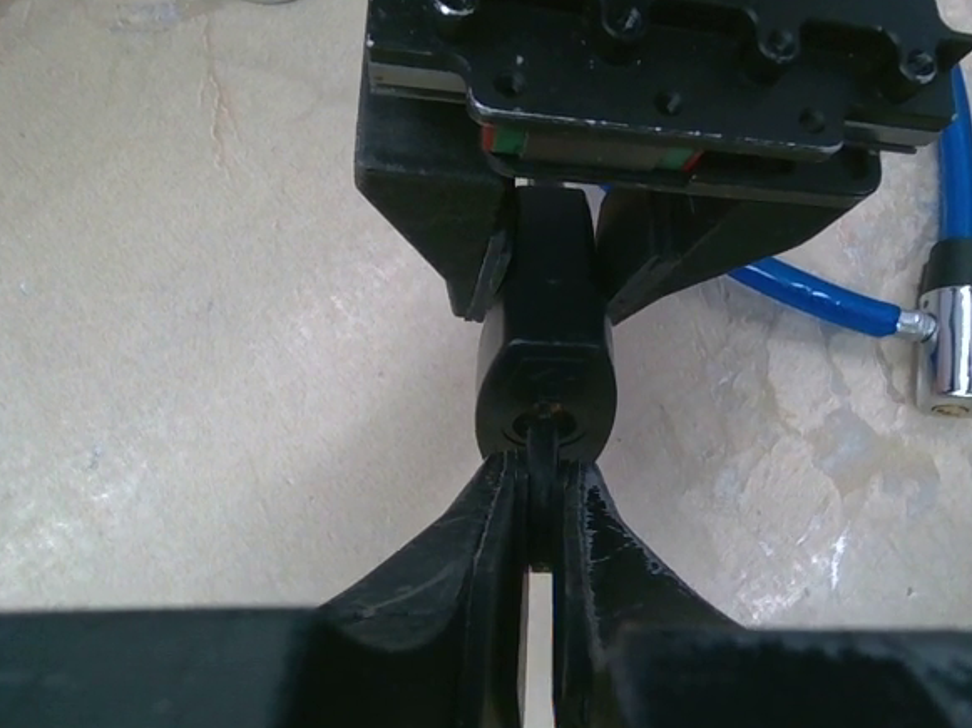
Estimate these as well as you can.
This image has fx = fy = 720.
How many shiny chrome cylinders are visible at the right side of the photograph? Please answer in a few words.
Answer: One cylinder
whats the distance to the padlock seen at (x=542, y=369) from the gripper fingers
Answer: 2.3 cm
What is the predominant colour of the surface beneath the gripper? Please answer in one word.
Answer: Beige
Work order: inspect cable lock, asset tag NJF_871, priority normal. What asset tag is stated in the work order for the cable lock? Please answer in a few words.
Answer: NJF_871
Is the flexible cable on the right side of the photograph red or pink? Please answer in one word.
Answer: Blue
